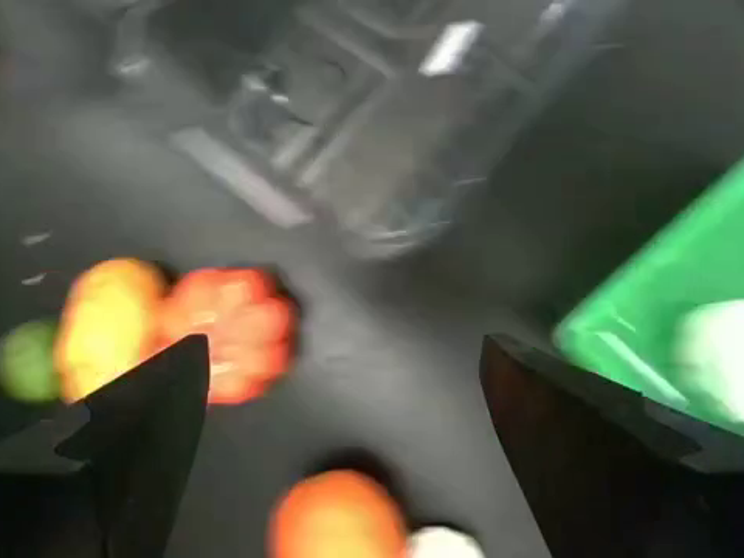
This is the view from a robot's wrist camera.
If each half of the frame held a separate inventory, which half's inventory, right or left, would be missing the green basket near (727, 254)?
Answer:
Left.
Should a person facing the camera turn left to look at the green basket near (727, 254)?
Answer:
Yes.
